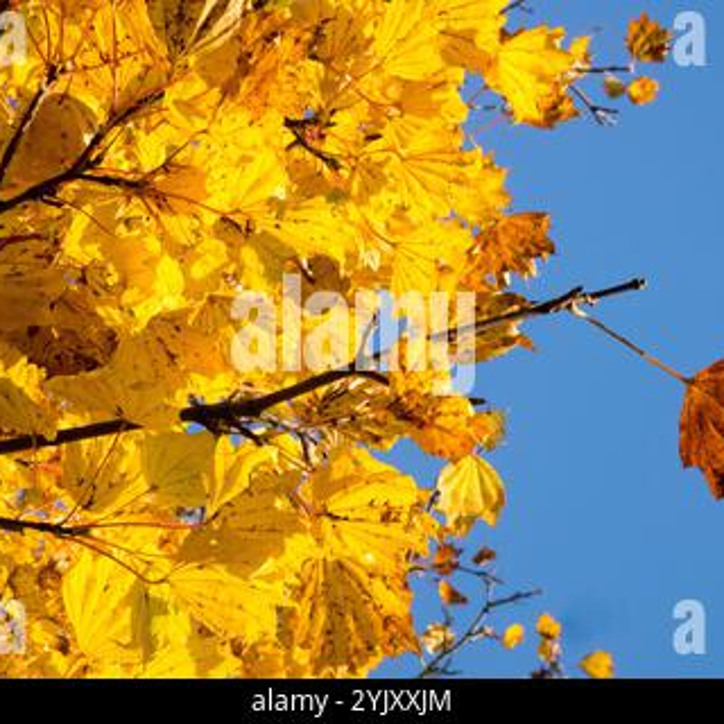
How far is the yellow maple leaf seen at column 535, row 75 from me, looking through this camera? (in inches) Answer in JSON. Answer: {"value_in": 39.2}
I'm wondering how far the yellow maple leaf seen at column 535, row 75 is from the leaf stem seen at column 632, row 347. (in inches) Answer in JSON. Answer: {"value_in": 9.8}
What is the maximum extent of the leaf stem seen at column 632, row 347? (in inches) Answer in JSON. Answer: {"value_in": 3.2}
